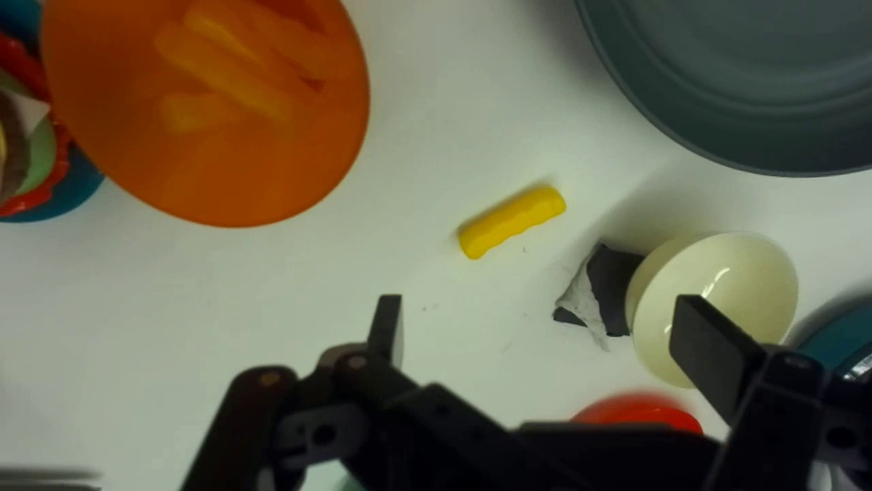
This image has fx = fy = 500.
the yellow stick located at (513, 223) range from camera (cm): 24
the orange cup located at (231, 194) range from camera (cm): 15
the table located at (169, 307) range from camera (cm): 25
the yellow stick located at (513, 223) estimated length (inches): 2
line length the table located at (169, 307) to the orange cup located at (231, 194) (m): 0.13
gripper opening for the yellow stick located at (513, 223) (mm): 16
